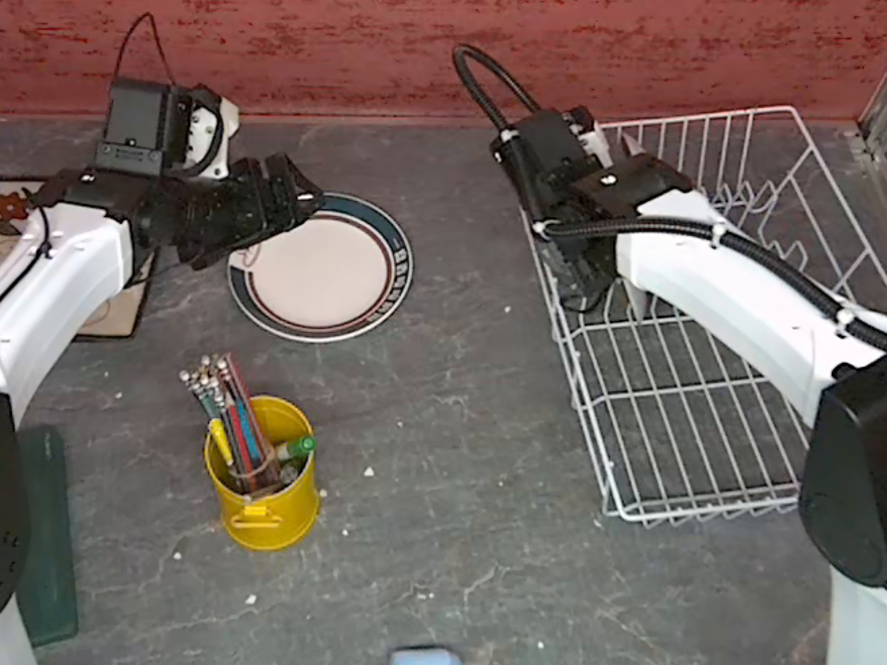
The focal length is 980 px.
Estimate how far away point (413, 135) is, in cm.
124.5
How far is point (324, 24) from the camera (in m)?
1.170
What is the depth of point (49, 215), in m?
0.638
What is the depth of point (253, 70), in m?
1.224
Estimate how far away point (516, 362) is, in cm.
103.5
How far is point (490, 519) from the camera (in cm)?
91.7
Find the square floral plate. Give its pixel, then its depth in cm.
(122, 313), 102.5 cm
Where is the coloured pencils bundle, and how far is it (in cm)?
(224, 397), 80.4 cm
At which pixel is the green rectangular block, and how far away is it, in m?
(46, 613), 0.839 m
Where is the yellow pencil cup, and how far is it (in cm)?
(266, 497), 80.3 cm
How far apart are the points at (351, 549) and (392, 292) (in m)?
0.285
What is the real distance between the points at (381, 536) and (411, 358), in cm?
19.8
